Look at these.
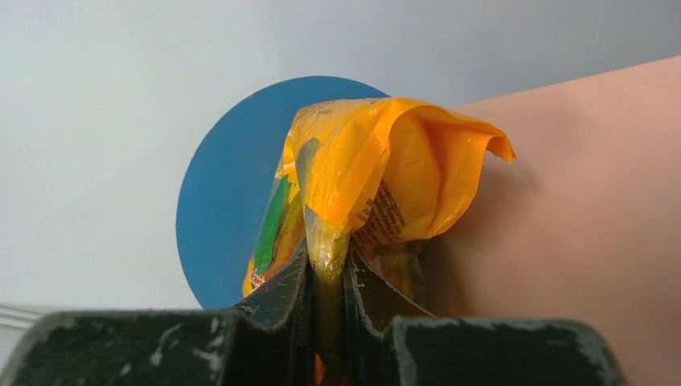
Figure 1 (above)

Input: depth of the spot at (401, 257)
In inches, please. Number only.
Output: 5.9
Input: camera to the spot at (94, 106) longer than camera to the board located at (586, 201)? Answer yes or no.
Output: Yes.
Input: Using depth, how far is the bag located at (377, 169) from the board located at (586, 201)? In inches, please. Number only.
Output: 3.0
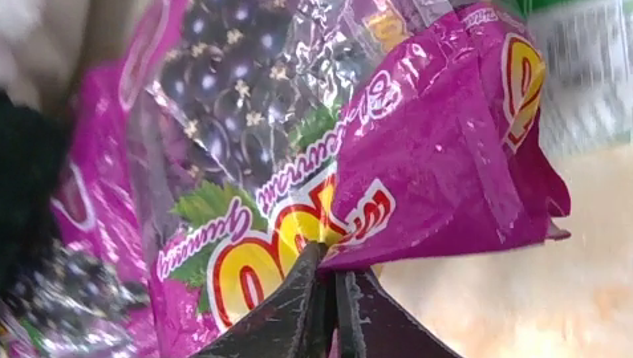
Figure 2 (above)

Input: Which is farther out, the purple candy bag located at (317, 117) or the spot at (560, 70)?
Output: spot at (560, 70)
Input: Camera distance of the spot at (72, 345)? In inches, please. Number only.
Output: 9.8
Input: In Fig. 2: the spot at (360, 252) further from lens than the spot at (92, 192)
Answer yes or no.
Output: No.
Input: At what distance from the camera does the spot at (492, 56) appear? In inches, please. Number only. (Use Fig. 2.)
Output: 4.8
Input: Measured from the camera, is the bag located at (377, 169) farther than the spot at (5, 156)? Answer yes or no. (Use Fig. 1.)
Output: No.
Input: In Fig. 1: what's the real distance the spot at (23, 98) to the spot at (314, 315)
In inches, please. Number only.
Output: 21.1
